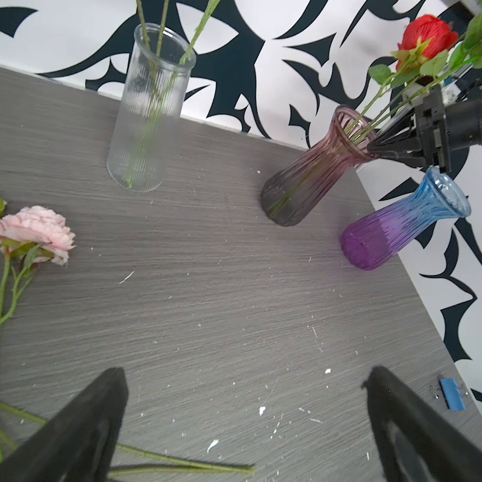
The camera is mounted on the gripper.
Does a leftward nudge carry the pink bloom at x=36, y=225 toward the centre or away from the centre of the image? away from the centre
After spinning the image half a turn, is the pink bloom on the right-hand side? yes
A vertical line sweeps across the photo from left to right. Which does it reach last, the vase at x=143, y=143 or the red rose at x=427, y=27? the red rose
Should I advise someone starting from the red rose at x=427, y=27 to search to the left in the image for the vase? yes
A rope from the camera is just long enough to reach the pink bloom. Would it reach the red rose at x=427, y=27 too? no
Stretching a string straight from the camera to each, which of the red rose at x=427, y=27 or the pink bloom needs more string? the red rose
